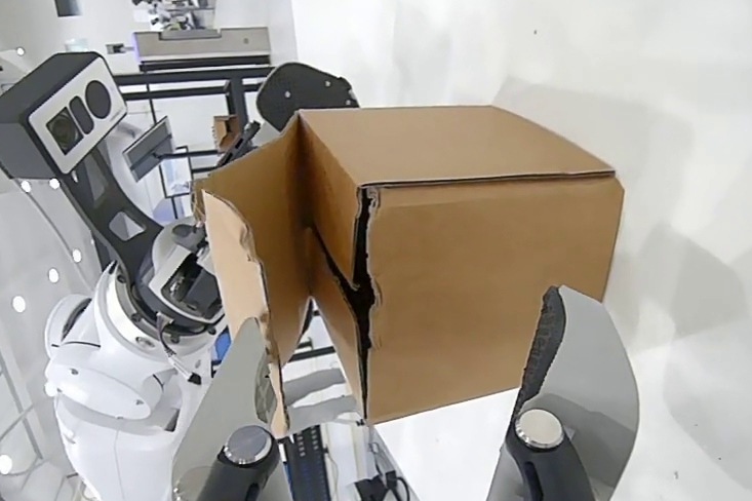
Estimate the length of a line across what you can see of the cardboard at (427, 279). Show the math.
Real span ≈ 10.3 cm
Edges: (394, 109), (452, 403)
Apparent span = √((452 - 394)² + (403 - 109)²) = 300 px
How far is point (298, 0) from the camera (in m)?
0.47
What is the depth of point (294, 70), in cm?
24.6
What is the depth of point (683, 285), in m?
0.14
